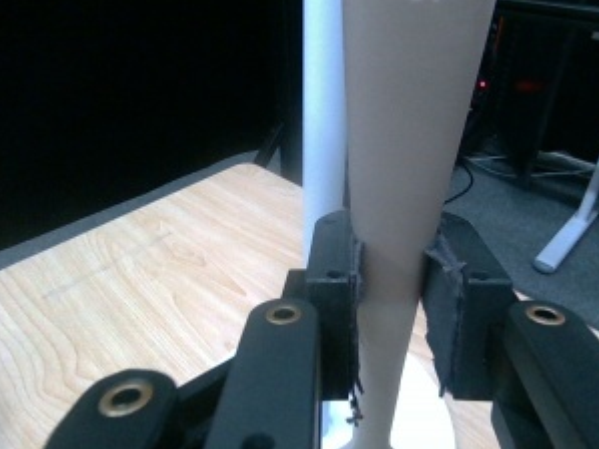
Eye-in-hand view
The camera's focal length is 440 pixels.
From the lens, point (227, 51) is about 1.587 m away.
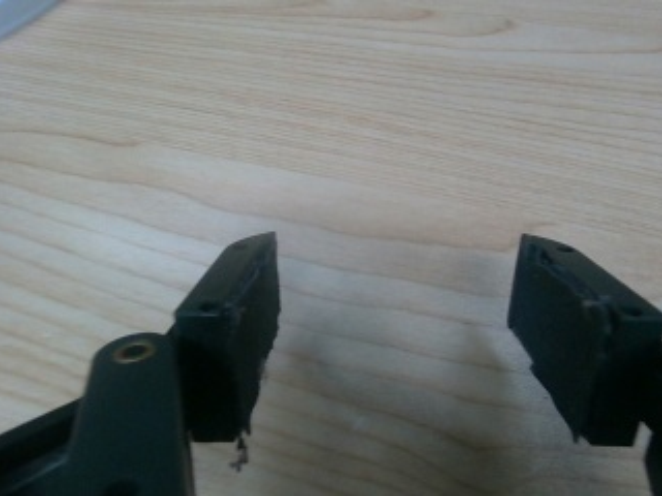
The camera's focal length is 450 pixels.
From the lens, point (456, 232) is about 0.130 m away.
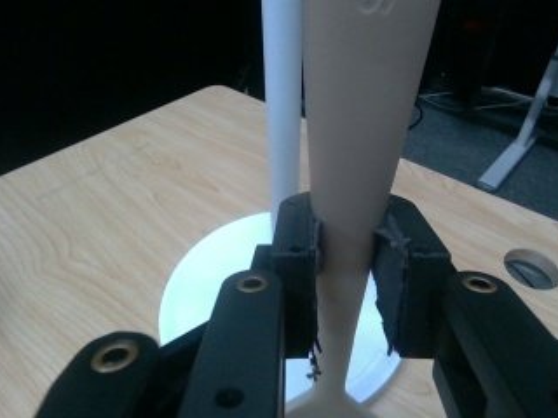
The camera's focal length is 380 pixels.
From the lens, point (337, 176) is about 0.079 m away.
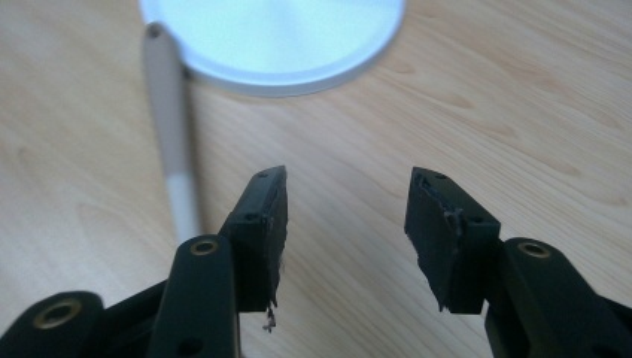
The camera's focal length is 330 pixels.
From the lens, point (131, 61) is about 0.238 m away.
